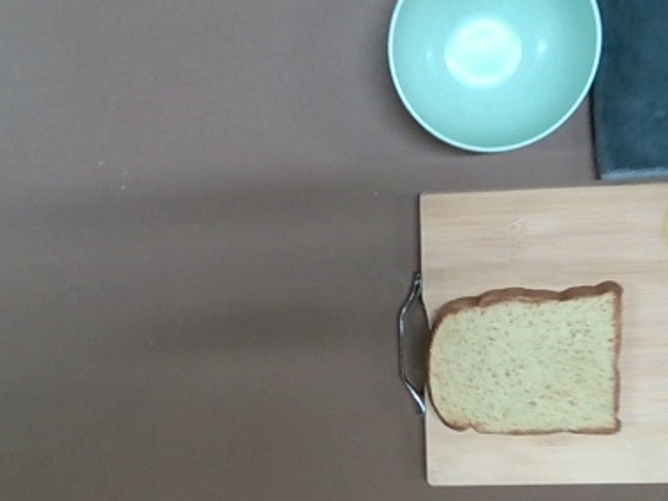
Vertical direction of the green bowl at pixel (496, 18) from the slice in the frame: up
For the green bowl at pixel (496, 18) to be centred across the width of the image, it must move to the left.
